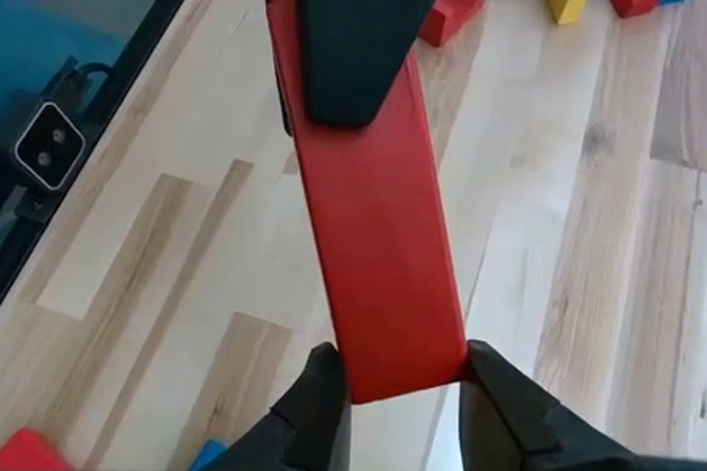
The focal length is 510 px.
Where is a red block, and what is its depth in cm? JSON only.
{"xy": [368, 166], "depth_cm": 8.9}
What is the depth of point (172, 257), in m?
0.322
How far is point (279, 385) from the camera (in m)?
0.292
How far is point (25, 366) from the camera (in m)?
0.300
